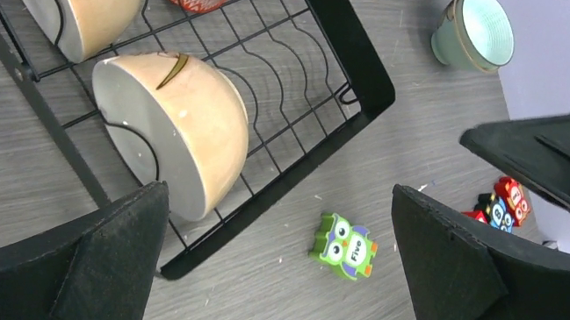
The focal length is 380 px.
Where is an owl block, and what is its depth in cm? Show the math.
Location: (343, 249)
Opposite edges: (334, 269), (355, 225)
Apparent size = √((355 - 334)² + (269 - 225)²) = 49 px
True size ≈ 4.9 cm
Depth = focal length · true size / apparent size = 380 · 4.9 / 49 = 38.0 cm
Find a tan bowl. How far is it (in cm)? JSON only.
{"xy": [165, 96], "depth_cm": 19.8}
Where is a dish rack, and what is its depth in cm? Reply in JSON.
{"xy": [284, 37], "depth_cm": 39.0}
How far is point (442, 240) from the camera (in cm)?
10.2
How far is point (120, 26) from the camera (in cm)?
23.9
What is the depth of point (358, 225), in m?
0.394
